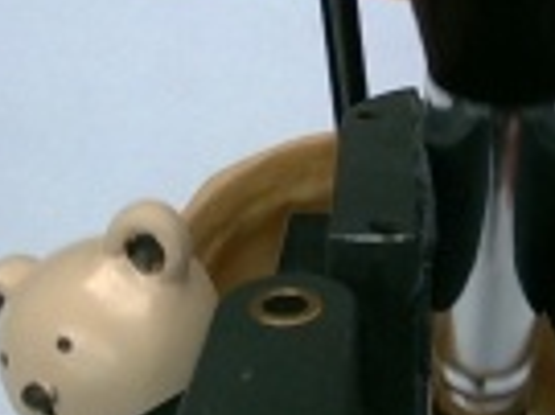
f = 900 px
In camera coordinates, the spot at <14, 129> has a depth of 29 centimeters.
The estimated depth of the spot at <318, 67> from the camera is 28 centimeters.
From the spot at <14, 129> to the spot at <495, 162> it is 23 centimeters.
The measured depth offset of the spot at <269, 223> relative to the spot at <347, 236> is 7 centimeters.
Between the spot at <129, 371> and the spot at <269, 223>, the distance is 5 centimeters.
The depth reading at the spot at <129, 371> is 10 centimeters.
